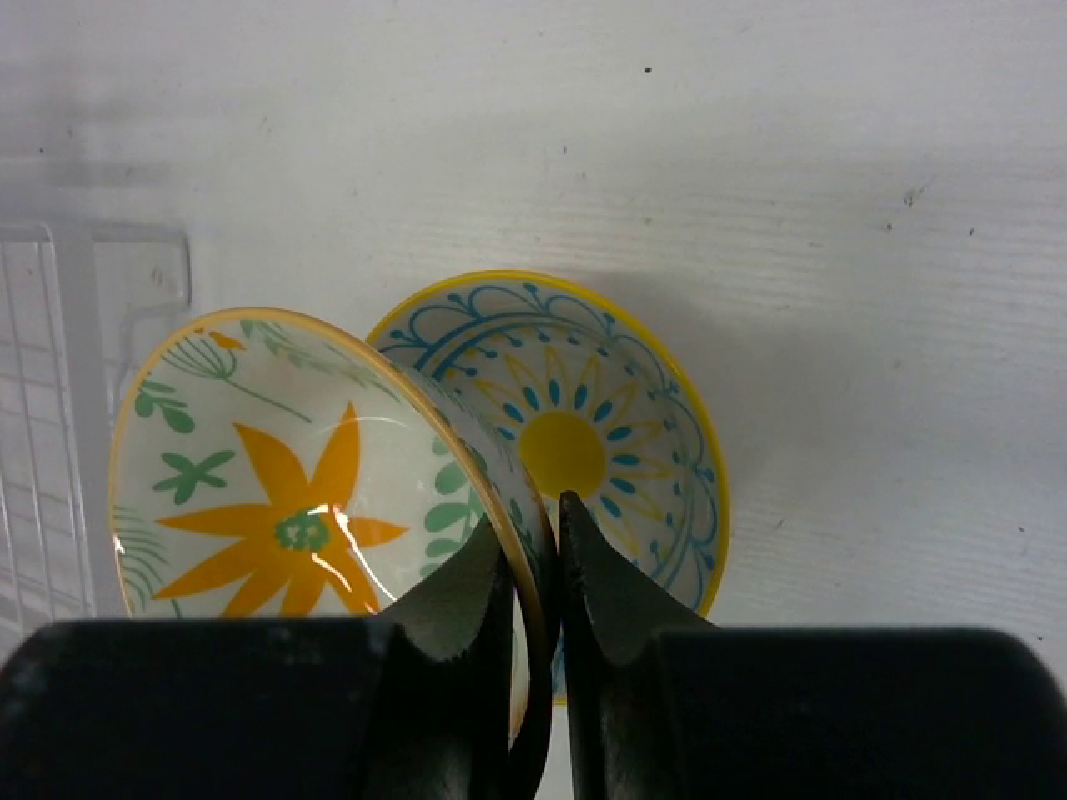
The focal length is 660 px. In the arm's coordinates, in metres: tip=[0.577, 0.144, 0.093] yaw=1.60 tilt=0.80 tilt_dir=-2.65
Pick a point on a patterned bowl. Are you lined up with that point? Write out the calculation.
Patterned bowl: at (626, 442)
Going straight down, the gripper lands at: (626, 435)
Offset right in the image ≈ -0.001 m
Offset up in the image ≈ -0.002 m
Image right, in the arm's axes = (cos(yaw), sin(yaw)) = (cos(1.60), sin(1.60)) = (-0.029, 1.000)
Image up, in the arm's axes = (-sin(yaw), cos(yaw)) = (-1.000, -0.029)
Move = offset right * image right + offset up * image up = -0.001 * (-0.029, 1.000) + (-0.002) * (-1.000, -0.029) = (0.002, -0.001) m
Target = tip + move = (0.577, 0.144) + (0.002, -0.001) = (0.579, 0.143) m
Distance to move = sqrt(0.002^2 + (-0.001)^2) = 0.002 m
Lined up (within 0.02 m)? 0.002 < 0.02, so yes
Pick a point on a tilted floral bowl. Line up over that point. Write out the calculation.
Tilted floral bowl: at (275, 500)
Going straight down, the gripper lands at: (626, 435)
Offset right in the image ≈ -0.068 m
Offset up in the image ≈ -0.008 m
Image right, in the arm's axes = (cos(yaw), sin(yaw)) = (cos(1.60), sin(1.60)) = (-0.029, 1.000)
Image up, in the arm's axes = (-sin(yaw), cos(yaw)) = (-1.000, -0.029)
Move = offset right * image right + offset up * image up = -0.068 * (-0.029, 1.000) + (-0.008) * (-1.000, -0.029) = (0.010, -0.068) m
Target = tip + move = (0.577, 0.144) + (0.010, -0.068) = (0.587, 0.076) m
Distance to move = sqrt(0.010^2 + (-0.068)^2) = 0.069 m
Lined up before moving (within 0.02 m)? 0.069 >= 0.02, so no
